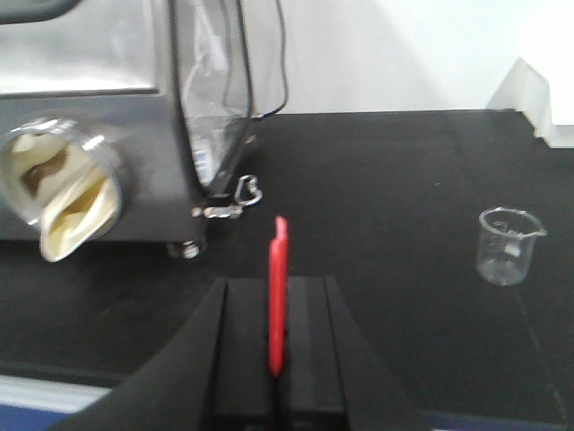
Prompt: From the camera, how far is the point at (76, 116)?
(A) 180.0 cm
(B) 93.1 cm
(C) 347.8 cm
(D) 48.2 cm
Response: (D) 48.2 cm

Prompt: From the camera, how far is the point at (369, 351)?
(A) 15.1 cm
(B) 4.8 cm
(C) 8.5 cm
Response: (C) 8.5 cm

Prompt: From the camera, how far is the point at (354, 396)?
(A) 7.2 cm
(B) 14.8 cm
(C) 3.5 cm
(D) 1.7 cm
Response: (A) 7.2 cm

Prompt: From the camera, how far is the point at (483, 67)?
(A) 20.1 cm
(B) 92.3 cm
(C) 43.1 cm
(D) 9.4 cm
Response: (B) 92.3 cm

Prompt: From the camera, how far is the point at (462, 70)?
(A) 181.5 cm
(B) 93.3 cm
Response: (B) 93.3 cm

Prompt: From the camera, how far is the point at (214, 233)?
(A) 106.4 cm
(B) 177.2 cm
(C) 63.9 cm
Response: (C) 63.9 cm

